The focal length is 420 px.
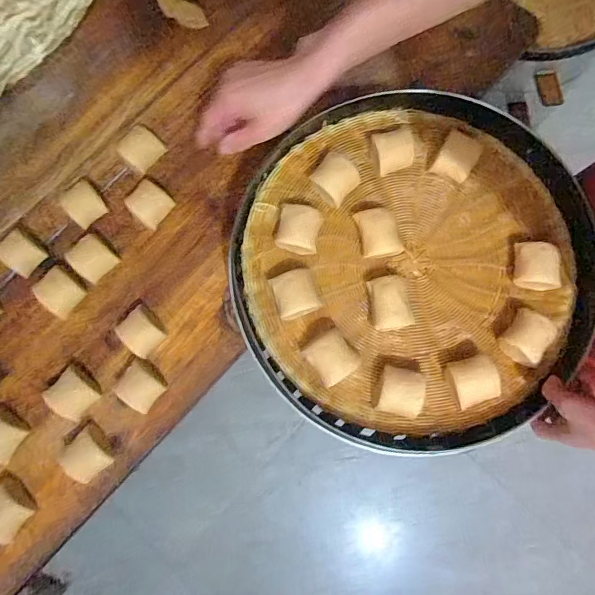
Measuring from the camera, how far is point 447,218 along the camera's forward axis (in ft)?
1.856

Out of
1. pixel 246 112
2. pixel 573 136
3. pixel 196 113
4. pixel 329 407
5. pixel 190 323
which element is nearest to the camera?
pixel 246 112

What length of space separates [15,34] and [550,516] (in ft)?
5.448

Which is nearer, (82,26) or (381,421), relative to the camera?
(381,421)

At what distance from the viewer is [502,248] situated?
0.562 m

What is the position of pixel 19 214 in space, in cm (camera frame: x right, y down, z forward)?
(-43.0, -12.8, 64.3)

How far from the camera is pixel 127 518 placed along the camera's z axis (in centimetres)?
111.1

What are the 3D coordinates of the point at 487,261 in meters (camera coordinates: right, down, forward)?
(0.256, -0.049, 0.560)

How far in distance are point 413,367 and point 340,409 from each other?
10.8cm

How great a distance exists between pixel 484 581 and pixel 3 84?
1.556 meters

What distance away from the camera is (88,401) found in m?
0.555

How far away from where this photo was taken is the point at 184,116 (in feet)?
2.161

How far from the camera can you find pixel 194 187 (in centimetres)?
64.9

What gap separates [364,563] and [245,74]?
121.3 centimetres

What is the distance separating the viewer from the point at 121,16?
27.54 inches

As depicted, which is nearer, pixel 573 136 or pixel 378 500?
pixel 378 500

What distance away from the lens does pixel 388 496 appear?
1.176 meters

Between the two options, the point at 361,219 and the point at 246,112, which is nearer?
the point at 246,112

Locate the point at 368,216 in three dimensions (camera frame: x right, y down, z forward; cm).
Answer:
(9.1, -10.4, 53.2)

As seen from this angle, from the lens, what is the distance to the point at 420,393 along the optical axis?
491 mm

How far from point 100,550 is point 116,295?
2.792 ft

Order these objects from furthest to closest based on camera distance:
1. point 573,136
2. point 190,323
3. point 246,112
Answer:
point 573,136 > point 190,323 > point 246,112

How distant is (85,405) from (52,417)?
0.176ft
